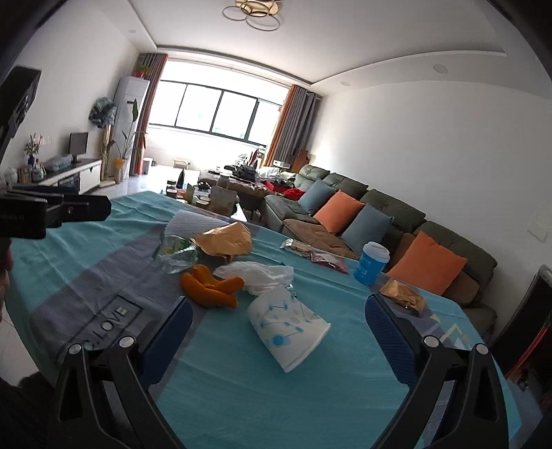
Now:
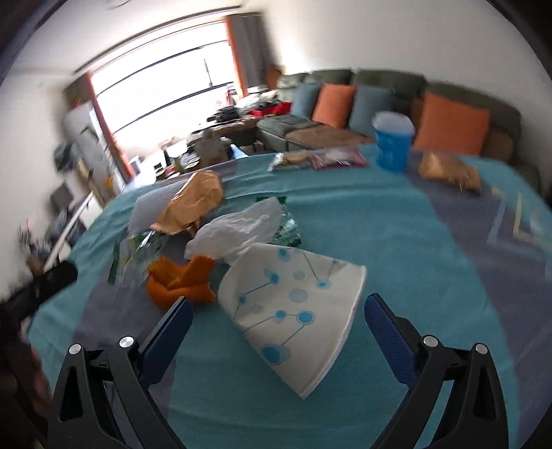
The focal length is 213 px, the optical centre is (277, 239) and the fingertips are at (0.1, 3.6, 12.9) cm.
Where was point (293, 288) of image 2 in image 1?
[292, 316]
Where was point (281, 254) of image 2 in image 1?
[291, 297]
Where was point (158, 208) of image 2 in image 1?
[197, 229]
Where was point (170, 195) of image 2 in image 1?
[210, 226]
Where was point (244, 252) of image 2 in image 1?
[272, 288]
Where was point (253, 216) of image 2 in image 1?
[276, 272]
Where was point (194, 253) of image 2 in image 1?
[231, 274]
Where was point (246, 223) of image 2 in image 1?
[271, 274]
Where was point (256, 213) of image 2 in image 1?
[278, 271]
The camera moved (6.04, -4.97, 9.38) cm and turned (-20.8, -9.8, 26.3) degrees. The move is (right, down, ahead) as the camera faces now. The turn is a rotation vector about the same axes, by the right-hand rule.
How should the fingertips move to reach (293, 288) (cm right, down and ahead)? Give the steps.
Same point in image 1: (292, 316)
Lens distortion: small
Corrected for the turn = (292, 316) rotated by (20.8, 9.8, -26.3) degrees = (342, 217)
Shift in y = 217 − 288 = -71 px
Pixels from centre = 217 − 239 = -22 px
Depth = (focal length × move down − pixels from centre × move ahead) ÷ shift = (213 × (-4.97) − (-22) × 9.38) ÷ (-71) = (-1058.61 − (-206.36)) ÷ (-71) = -852.25 ÷ (-71) = 12.0 cm
Right of the camera = (x − centre x) × depth ÷ focal length = (293 − 277) × 12.0 ÷ 213 = 0.9 cm
Down from the camera = (y − centre y) × depth ÷ focal length = (288 − 239) × 12.0 ÷ 213 = 2.8 cm
Offset = (right, down, depth) − fingertips = (0.9, 2.8, 12.0) − (0.1, 3.6, 12.9) = (0.8, -0.8, -0.9) cm
If I closed now, would that point be between the fingertips? maybe
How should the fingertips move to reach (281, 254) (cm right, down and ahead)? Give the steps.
Same point in image 1: (291, 297)
Lens distortion: small
Corrected for the turn = (291, 297) rotated by (20.8, 9.8, -26.3) degrees = (334, 201)
Shift in x = 334 − 281 = 53 px
Pixels from centre = 334 − 277 = 57 px
Depth = (focal length × move right − pixels from centre × move ahead) ÷ shift = (213 × 6.04 − 57 × 9.38) ÷ 53 = (1286.52 − 534.66) ÷ 53 = 751.86 ÷ 53 = 14.2 cm
Right of the camera = (x − centre x) × depth ÷ focal length = (281 − 277) × 14.2 ÷ 213 = 0.3 cm
Down from the camera = (y − centre y) × depth ÷ focal length = (254 − 239) × 14.2 ÷ 213 = 1.0 cm
Offset = (right, down, depth) − fingertips = (0.3, 1.0, 14.2) − (0.1, 3.6, 12.9) = (0.2, -2.6, 1.3) cm
If I closed now, would that point be between the fingertips? no
